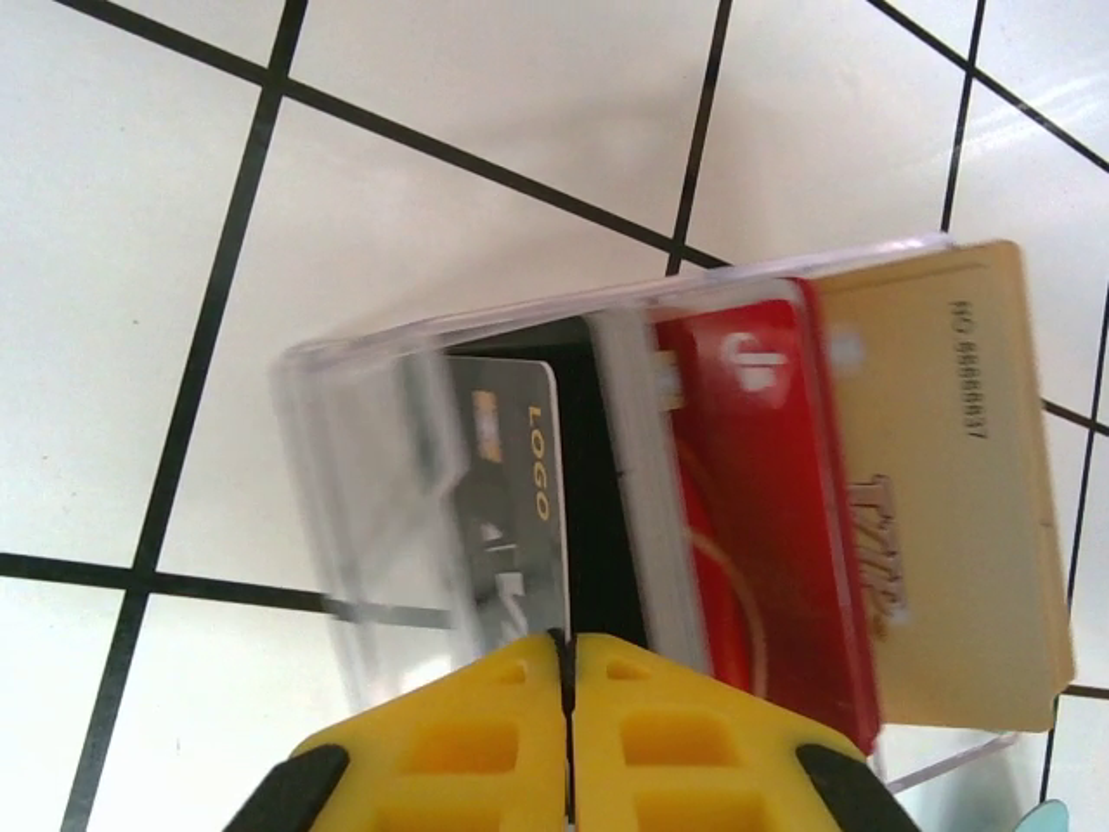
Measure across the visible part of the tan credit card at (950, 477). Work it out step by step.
Actual size ≈ 9.1 cm
Edge pixels: (917, 258), (988, 728)
Apparent size = √((988 - 917)² + (728 - 258)²) = 475 px
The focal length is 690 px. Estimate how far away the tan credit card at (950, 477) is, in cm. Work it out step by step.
Depth = focal length × actual size / apparent size = 690 × 9.1 / 475 = 13.2 cm
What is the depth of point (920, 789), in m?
0.219
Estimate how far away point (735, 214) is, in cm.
18.6
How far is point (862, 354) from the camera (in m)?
0.131
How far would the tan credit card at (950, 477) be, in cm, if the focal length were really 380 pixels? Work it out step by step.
Depth = focal length × actual size / apparent size = 380 × 9.1 / 475 = 7.3 cm
